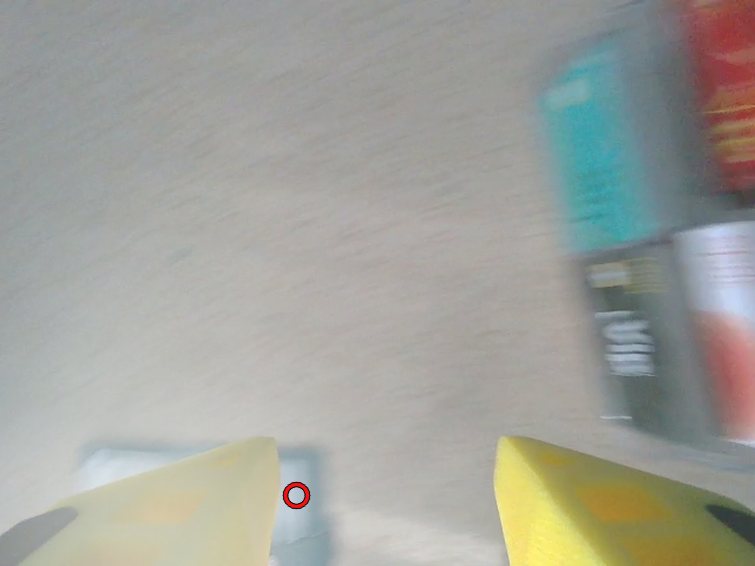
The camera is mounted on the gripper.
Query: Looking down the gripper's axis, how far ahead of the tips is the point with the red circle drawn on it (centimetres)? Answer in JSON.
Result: {"value_cm": 11.1}
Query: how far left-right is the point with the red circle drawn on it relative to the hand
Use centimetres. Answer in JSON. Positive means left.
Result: {"left_cm": 4.8}
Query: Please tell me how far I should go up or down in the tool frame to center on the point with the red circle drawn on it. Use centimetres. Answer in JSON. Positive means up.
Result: {"up_cm": -14.7}
